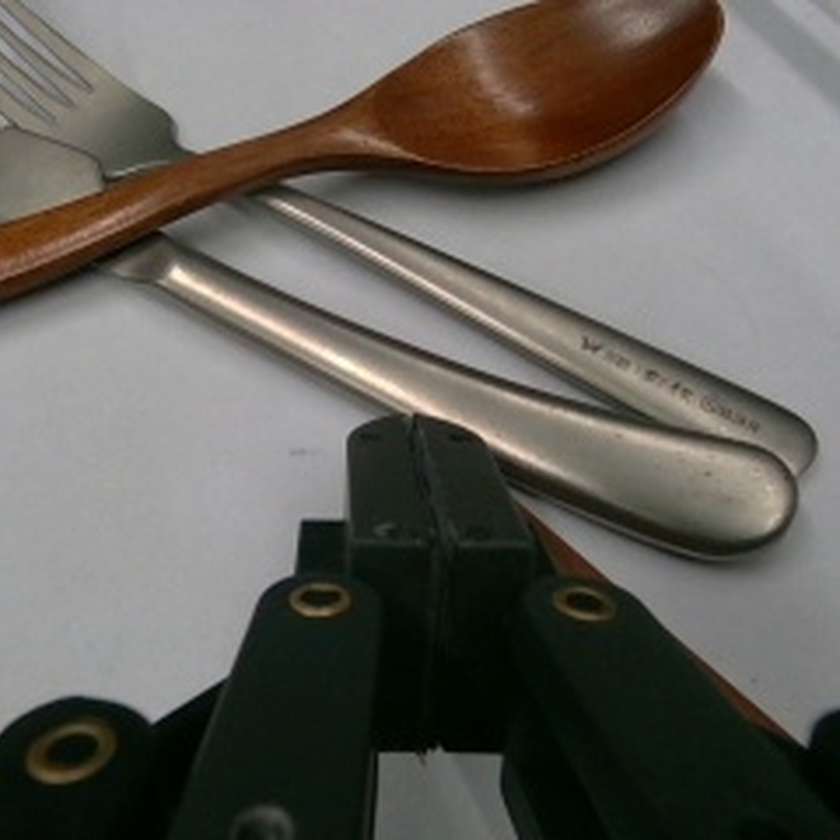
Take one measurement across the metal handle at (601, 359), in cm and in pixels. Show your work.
True size ≈ 9.7 cm
Opposite edges: (281, 216), (815, 455)
Size in pixels = √((815 − 281)² + (455 − 216)²) = 585 px
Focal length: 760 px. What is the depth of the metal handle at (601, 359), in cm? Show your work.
Distance = focal length × true size / size in pixels = 760 × 9.7 / 585 = 12.6 cm
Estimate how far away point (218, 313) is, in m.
0.133
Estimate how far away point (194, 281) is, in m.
0.135
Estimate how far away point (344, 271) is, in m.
0.139
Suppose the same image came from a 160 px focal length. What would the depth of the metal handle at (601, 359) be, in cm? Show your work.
Distance = focal length × true size / size in pixels = 160 × 9.7 / 585 = 2.7 cm
